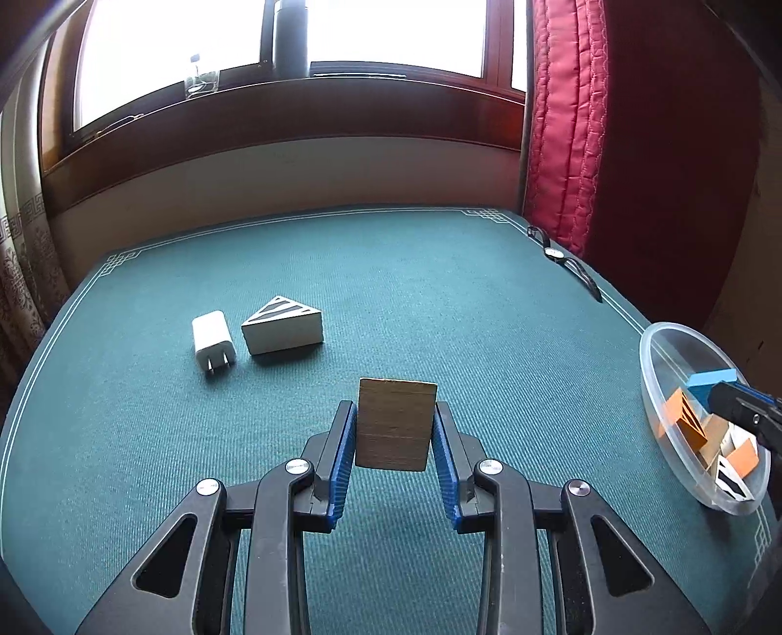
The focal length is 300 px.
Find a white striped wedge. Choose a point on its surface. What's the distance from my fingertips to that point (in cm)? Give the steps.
Where the fingertips would meet: at (390, 408), depth ≈ 13.1 cm
White striped wedge: at (284, 325), depth ≈ 20.2 cm
Ahead = object depth − fingertip depth = 20.2 − 13.1 = 7.1 cm
Right of the fingertips ≈ -7.4 cm
Down from the fingertips ≈ -3.9 cm
Total distance = √(ahead² + right² + down²) = √(7.1² + (-7.4)² + (-3.9)²) = 11.0 cm
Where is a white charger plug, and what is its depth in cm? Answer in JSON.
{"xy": [212, 339], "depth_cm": 18.7}
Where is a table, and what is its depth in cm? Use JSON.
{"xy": [440, 303], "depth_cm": 27.1}
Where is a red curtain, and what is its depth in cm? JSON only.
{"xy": [562, 122], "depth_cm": 32.8}
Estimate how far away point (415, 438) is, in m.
0.111
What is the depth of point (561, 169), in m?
0.368
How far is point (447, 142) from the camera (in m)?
0.463
